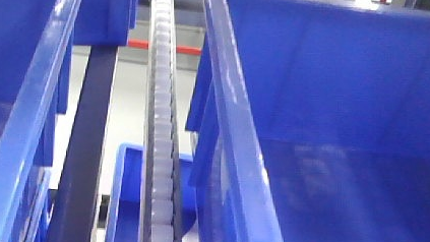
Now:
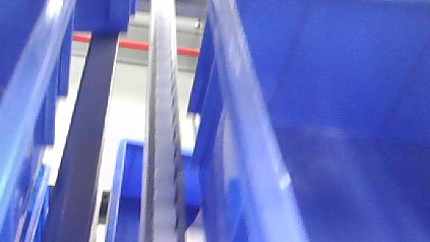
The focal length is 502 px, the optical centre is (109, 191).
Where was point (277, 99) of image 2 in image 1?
[274, 114]
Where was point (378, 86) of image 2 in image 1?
[376, 103]
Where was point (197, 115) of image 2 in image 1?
[195, 133]
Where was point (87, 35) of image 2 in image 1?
[87, 46]
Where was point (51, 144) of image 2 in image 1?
[50, 165]
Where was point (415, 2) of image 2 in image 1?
[413, 18]
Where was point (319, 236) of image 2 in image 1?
out of view
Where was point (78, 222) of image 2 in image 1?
out of view
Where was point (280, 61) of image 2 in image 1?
[278, 78]
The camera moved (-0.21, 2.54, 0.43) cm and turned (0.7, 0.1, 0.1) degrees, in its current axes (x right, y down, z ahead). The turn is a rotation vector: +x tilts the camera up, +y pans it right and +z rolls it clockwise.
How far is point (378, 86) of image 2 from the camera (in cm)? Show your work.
Match in image 1: (376, 103)
Lens distortion: small
Corrected for the turn = (376, 103) rotated by (-0.7, -0.1, -0.1) degrees = (374, 109)
Disparity in y = 109 - 86 = 23 px
Pixels from centre = 109 - 191 = -82 px
Depth = (focal length · move down - pixels from centre · move ahead) / disparity = (502 · 2.54 - (-82) · 0.43) / 23 = (1275.08 - (-35.26)) / 23 = 1310.34 / 23 = 57.0 cm
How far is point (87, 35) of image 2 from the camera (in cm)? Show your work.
Match in image 1: (87, 46)
Lens distortion: small
Corrected for the turn = (87, 46) rotated by (-0.7, -0.1, -0.1) degrees = (86, 53)
Disparity in y = 53 - 35 = 18 px
Pixels from centre = 53 - 191 = -138 px
Depth = (focal length · move down - pixels from centre · move ahead) / disparity = (502 · 2.54 - (-138) · 0.43) / 18 = (1275.08 - (-59.34)) / 18 = 1334.42 / 18 = 74.1 cm
